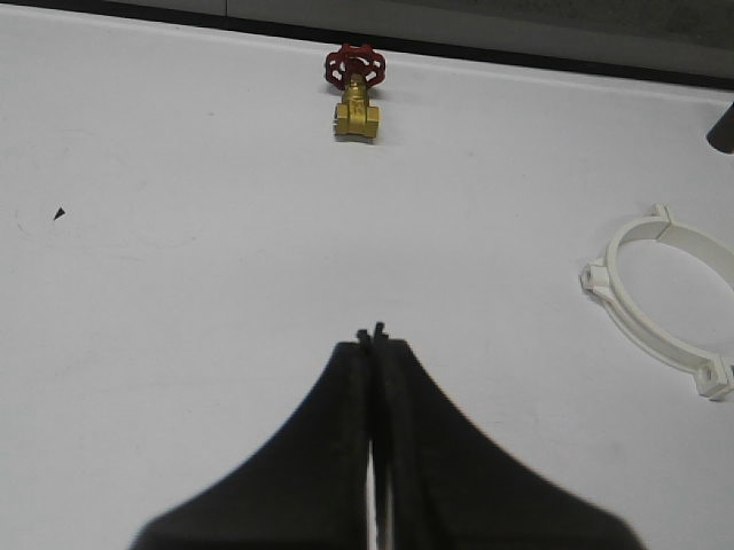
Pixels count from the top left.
The distance between the lens and pixel (695, 321) is 0.407 m.
Pixel (15, 159) and pixel (188, 93) sit about 0.138 m from each other.
Comparing pixel (188, 93) and pixel (654, 321), the smaller distance from the camera belongs to pixel (654, 321).
In this image, the depth of pixel (226, 415) is roughly 0.311 m.
Pixel (372, 244) and pixel (654, 321) are 0.206 m apart.
The distance from the camera to pixel (588, 254) comes out to 0.429 m.
